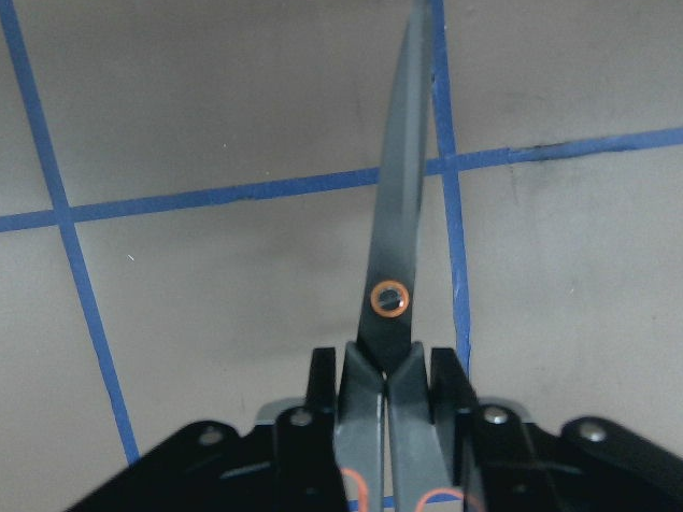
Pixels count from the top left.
Does the spot at (38,425) sit beyond the 0.2 m mark from the camera?
Yep.
Distance of the spot at (663,54) from the lens? No need to be exact.
0.29 m.
From the spot at (38,425), how far is the blade at pixel (397,232)? No need to be exact.
0.33 m.
